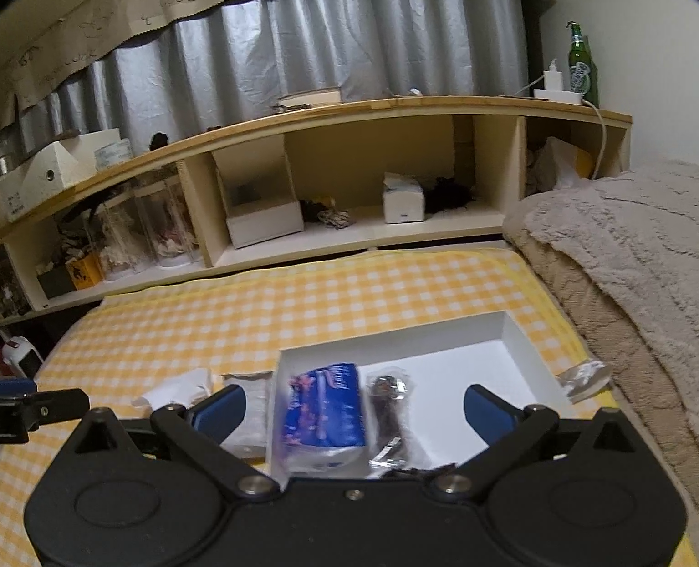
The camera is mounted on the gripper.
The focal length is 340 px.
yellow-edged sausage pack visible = false
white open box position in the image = (514, 333)
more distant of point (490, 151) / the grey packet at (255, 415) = point (490, 151)
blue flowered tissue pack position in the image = (325, 411)
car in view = false
